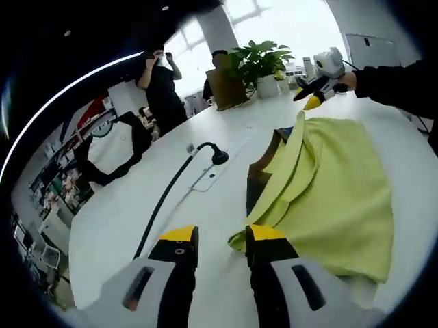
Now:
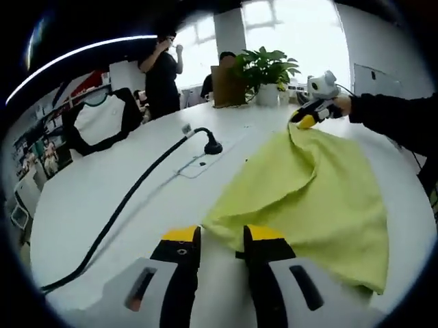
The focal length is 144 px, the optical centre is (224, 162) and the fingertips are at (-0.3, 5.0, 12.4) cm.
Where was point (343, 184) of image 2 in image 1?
[346, 172]
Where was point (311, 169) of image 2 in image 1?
[313, 162]
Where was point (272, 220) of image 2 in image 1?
[279, 221]
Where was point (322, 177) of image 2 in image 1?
[323, 166]
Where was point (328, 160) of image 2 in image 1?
[330, 148]
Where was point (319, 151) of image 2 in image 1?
[320, 140]
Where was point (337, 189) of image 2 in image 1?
[338, 176]
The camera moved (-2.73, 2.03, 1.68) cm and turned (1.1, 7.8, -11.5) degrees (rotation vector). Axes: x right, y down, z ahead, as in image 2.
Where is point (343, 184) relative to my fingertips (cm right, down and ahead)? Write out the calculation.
In image 1: (346, 172)
Lens distortion: too large to triangulate
Estimated depth: about 15.2 cm
Right of the camera: about 17.2 cm
Down from the camera: about 3.2 cm
Offset = (right, down, depth) - fingertips = (17.2, 3.2, 15.2) - (-0.3, 5.0, 12.4) = (17.5, -1.8, 2.8) cm
Would closing now pinch that exact spot? no
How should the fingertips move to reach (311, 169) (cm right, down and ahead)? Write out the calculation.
In image 1: (313, 162)
Lens distortion: large, but it has little effect on this depth
With the camera's turn undone = (313, 162) rotated by (-1.1, -7.8, 11.5) degrees = (286, 179)
Disparity in x = 286 - 311 = -25 px
Pixels from centre = 286 - 224 = 62 px
Depth = (focal length * move right - pixels from centre * move ahead) / disparity = (144 * (-2.73) - 62 * 1.68) / (-25) = (-393.12 - 104.16) / (-25) = -497.28 / (-25) = 19.9 cm
Right of the camera: about 13.8 cm
Down from the camera: about 1.2 cm
Offset = (right, down, depth) - fingertips = (13.8, 1.2, 19.9) - (-0.3, 5.0, 12.4) = (14.1, -3.8, 7.5) cm
Would closing now pinch that exact spot? no
